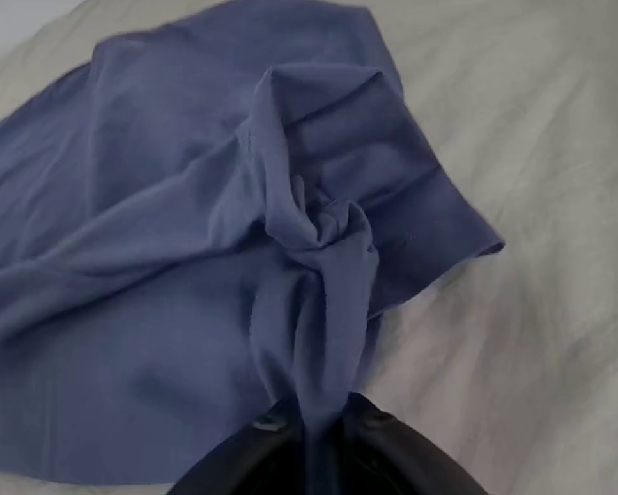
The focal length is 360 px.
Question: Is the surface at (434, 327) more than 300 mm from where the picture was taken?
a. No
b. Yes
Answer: a

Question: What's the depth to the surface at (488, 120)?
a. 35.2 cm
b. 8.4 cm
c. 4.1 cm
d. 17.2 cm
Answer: d

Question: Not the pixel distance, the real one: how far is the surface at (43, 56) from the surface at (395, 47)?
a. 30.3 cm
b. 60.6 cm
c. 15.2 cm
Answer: b

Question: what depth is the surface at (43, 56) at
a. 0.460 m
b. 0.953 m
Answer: a

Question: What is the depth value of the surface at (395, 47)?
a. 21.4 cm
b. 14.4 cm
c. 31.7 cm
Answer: a

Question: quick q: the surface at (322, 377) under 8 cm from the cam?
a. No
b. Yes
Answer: a

